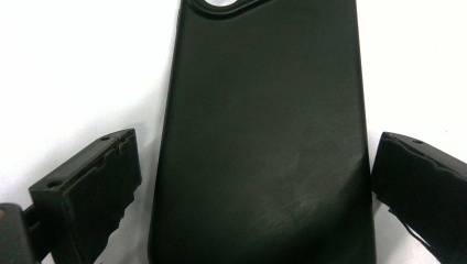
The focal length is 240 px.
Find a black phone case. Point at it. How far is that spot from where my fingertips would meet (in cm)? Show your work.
Where the fingertips would meet: pixel (255, 146), depth ~ 11.2 cm
Black phone case: pixel (263, 195), depth ~ 11.4 cm
Forward = object depth - fingertip depth = 11.4 - 11.2 = 0.2 cm
Right of the fingertips ~ 0.4 cm
Down from the fingertips ~ 2.4 cm
Total distance = sqrt(forward**2 + right**2 + down**2) = sqrt(0.2**2 + 0.4**2 + 2.4**2) = 2.4 cm
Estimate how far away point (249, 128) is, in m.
0.12
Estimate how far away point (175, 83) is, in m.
0.13
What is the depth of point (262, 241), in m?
0.11
